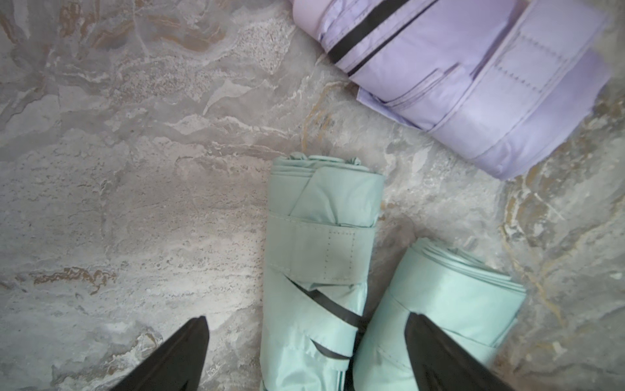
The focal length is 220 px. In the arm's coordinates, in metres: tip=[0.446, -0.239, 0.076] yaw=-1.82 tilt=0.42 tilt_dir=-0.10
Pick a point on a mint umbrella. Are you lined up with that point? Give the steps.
Mint umbrella: at (318, 256)
Going straight down, the gripper lands at: (310, 295)
Error right in the image ~ 0.004 m
Error up in the image ~ 0.021 m
Image right, in the arm's axes = (cos(yaw), sin(yaw)) = (cos(-1.82), sin(-1.82)) = (-0.247, -0.969)
Image up, in the arm's axes = (-sin(yaw), cos(yaw)) = (0.969, -0.247)
Move = error right * image right + error up * image up = 0.004 * (-0.247, -0.969) + 0.021 * (0.969, -0.247) = (0.019, -0.009) m
Goal = tip + move = (0.446, -0.239) + (0.019, -0.009) = (0.465, -0.248) m
Length of the move = sqrt(0.019**2 + (-0.009)**2) = 0.021 m
Lined up (within 0.02 m)? 0.021 >= 0.02, so no
